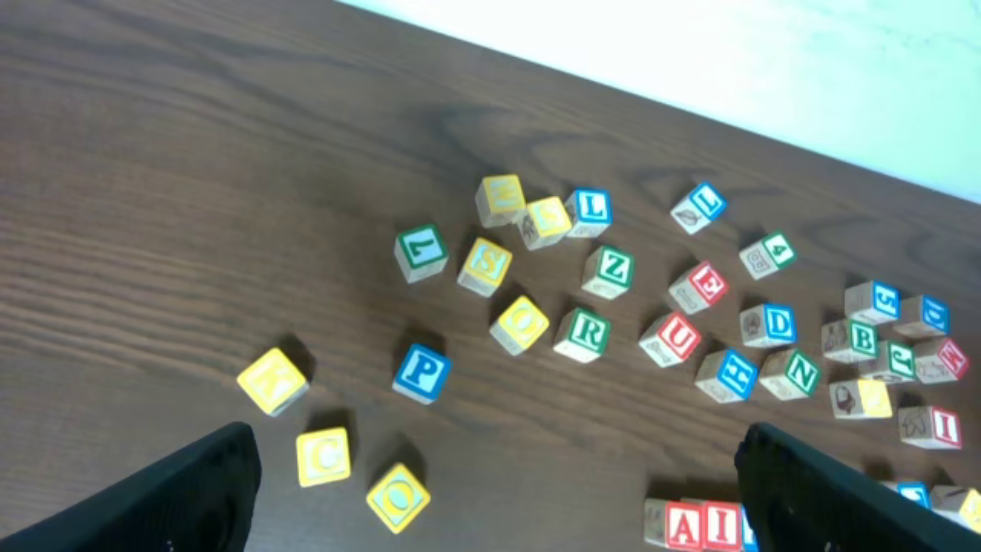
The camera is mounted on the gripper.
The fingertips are 27.2 cm off the table.
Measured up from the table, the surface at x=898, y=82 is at 10.5 cm.
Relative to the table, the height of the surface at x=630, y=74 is 1.9 cm.
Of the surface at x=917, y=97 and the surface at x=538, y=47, the surface at x=917, y=97 is higher.
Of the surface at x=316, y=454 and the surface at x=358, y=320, the surface at x=358, y=320 is lower.
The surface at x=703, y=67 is 5.4 cm above the table.
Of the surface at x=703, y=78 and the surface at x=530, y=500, the surface at x=703, y=78 is higher.
